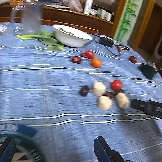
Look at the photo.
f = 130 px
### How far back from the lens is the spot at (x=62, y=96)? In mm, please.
about 251 millimetres

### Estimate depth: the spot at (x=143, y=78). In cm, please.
about 45.3 centimetres

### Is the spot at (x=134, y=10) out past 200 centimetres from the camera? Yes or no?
no

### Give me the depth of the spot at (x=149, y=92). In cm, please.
about 39.5 centimetres

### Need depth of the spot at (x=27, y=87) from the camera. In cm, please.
about 24.0 centimetres

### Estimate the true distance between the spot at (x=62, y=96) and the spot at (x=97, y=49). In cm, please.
about 34.1 centimetres

